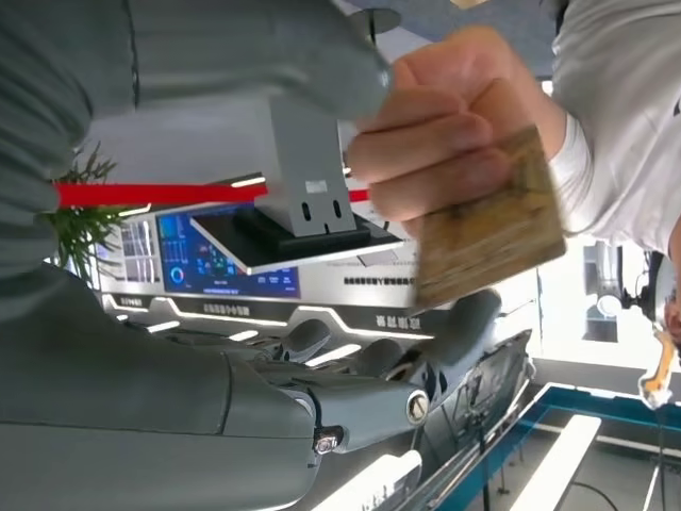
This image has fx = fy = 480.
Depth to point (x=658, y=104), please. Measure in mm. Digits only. 522
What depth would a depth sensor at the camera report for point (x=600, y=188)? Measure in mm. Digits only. 579
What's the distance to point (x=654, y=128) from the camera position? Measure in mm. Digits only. 531
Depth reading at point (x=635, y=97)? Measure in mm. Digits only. 530
